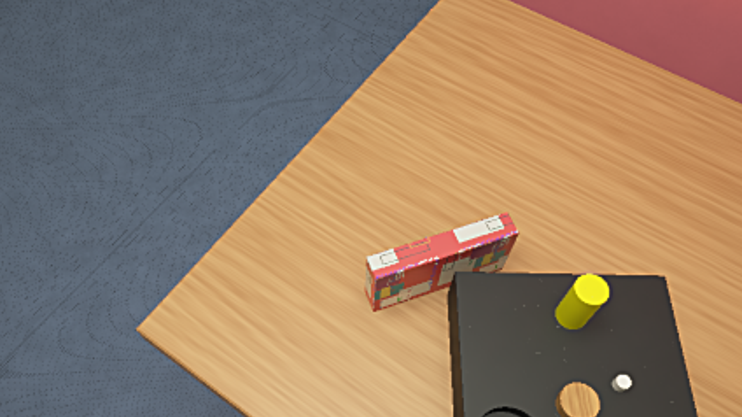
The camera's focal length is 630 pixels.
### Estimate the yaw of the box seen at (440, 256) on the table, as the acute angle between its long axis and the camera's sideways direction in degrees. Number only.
21

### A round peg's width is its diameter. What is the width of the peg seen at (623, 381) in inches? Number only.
0.4

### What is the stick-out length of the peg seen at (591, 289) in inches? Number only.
2.0

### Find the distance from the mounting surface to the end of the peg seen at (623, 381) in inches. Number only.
0.4

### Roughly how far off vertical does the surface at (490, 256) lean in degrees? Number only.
0

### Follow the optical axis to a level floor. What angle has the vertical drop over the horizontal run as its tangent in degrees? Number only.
58

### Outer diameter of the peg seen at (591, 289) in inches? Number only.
1.0

